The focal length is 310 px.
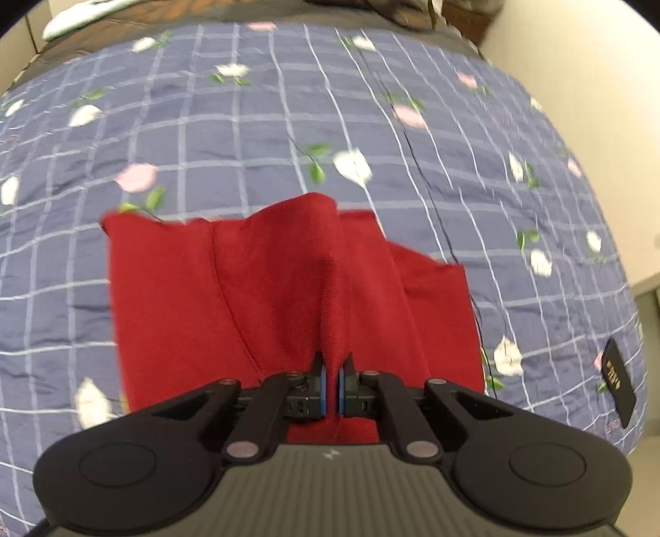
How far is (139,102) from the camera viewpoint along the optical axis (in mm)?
314

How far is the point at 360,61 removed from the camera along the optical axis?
0.428m

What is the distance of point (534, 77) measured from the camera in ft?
3.393

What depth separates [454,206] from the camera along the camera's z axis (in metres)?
0.360

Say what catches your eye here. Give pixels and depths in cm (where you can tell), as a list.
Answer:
- small red garment (264, 289)
- black cable (414, 157)
- blue checked floral bedspread (248, 124): 33.2 cm

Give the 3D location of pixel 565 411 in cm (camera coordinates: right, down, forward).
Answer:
(30.6, 16.4, 29.1)

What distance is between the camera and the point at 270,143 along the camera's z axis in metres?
0.333

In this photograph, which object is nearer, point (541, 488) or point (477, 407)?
point (541, 488)

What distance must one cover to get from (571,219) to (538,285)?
21.0cm

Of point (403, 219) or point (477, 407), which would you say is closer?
point (477, 407)

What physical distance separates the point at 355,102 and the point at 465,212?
0.218 metres

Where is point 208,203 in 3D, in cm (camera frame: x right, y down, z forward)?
(-13.2, -8.8, 29.8)

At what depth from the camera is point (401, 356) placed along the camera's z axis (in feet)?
0.827

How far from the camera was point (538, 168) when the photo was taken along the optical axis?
44.1 centimetres

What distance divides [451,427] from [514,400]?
291 mm

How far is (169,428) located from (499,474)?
75 mm

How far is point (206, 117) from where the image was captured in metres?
0.322

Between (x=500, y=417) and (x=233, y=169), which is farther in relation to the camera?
(x=233, y=169)
